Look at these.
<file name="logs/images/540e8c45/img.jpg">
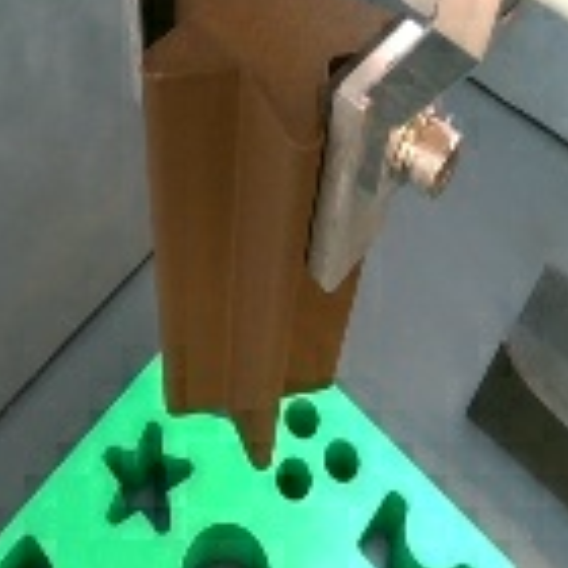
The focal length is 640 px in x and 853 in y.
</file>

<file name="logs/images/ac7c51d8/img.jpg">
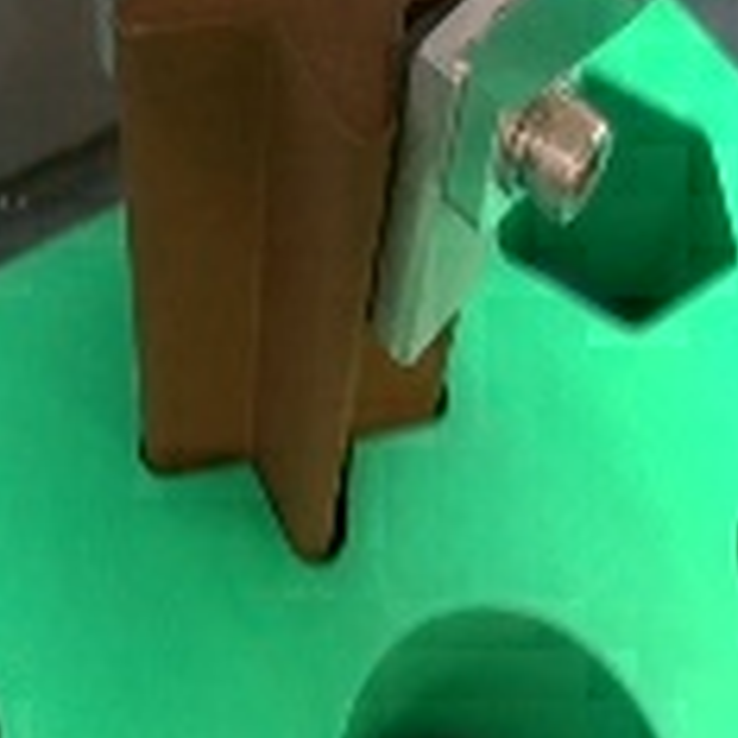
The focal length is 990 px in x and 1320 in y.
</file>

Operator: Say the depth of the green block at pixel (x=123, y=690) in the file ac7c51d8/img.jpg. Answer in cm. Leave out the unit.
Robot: 15.1
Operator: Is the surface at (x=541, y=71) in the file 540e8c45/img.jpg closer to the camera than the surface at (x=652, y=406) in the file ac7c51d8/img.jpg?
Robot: no
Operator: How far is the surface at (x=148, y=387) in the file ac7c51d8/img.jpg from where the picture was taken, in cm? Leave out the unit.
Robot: 15.4
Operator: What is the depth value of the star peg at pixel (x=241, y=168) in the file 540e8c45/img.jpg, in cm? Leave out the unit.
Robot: 14.2
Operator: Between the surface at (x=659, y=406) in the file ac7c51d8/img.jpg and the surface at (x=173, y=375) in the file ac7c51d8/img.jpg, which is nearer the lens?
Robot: surface at (x=173, y=375) in the file ac7c51d8/img.jpg
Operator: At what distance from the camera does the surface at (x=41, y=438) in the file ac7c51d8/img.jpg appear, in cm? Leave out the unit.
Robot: 16.8
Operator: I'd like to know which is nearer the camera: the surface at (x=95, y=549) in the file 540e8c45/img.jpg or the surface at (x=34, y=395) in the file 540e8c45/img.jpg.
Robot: surface at (x=95, y=549) in the file 540e8c45/img.jpg
